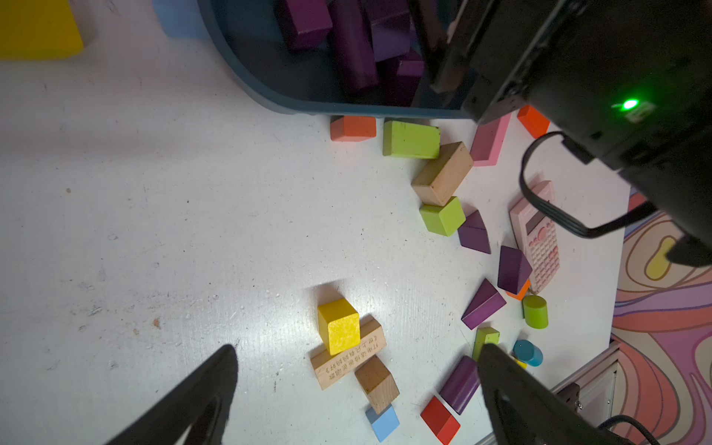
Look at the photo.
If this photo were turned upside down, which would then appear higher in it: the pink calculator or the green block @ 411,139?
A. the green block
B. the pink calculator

B

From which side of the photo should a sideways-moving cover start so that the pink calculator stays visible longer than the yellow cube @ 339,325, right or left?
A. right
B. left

B

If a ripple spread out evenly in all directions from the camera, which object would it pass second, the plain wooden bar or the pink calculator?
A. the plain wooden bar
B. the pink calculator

B

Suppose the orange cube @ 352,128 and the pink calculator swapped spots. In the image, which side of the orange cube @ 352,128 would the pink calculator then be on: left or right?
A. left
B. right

A

